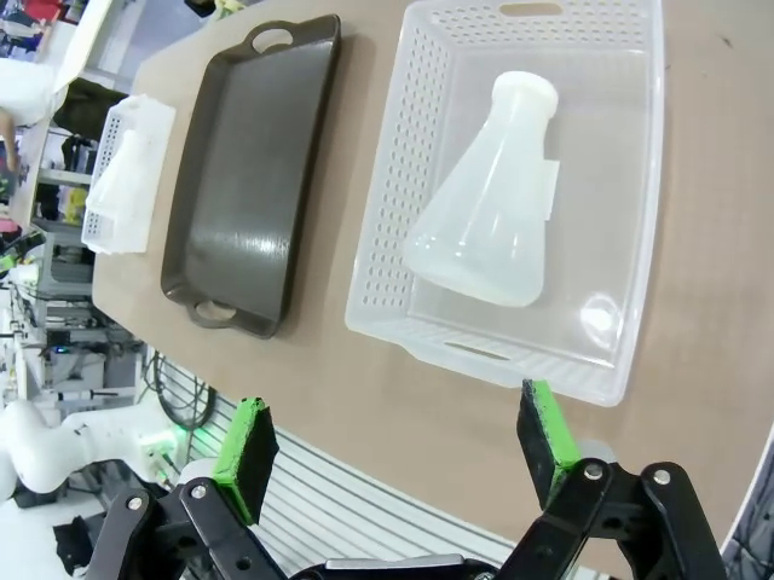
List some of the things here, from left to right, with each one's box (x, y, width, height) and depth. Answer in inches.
1. translucent white plastic basket: [82, 95, 93, 159]; 27.0 in
2. dark brown serving tray: [161, 16, 179, 322]; 21.8 in
3. translucent white plastic basket: [346, 0, 318, 406]; 11.8 in
4. white plastic conical flask: [403, 71, 156, 236]; 11.3 in

